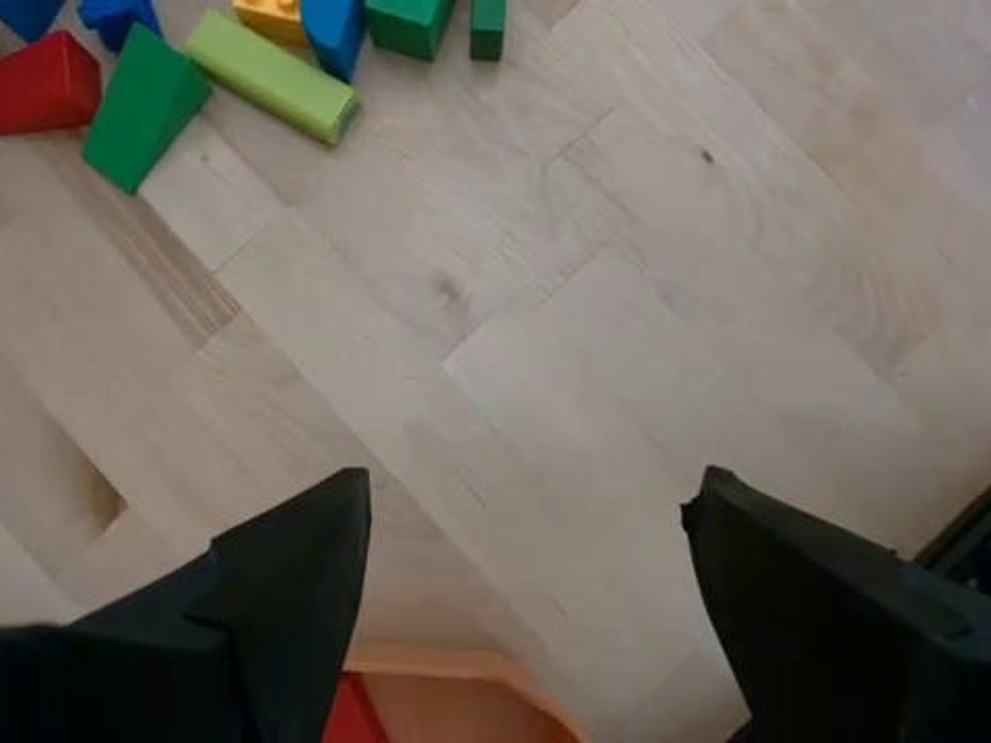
In the camera's view, shifting the gripper which way, right or left, would narrow the sideways gap to the long blue block at pixel 341,42?
=> left
If one arm comes in from the left edge of the photo and another from the right, which arm is nearer to the red block at pixel 36,91, left or right?
=> left
Turn this photo 90° to the right: does the red block at pixel 36,91 end up above or below the long green block at pixel 246,62?
=> above
To group a napkin with the long green block at pixel 246,62, which side of the photo, left or right, should it be placed on?
=> left
